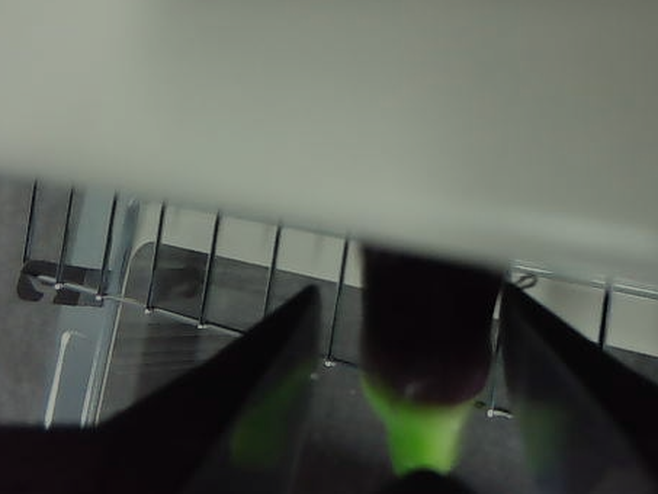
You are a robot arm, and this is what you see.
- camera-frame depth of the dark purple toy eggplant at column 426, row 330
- 140 mm
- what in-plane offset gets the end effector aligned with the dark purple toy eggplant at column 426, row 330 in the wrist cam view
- right by 2 mm; down by 9 mm
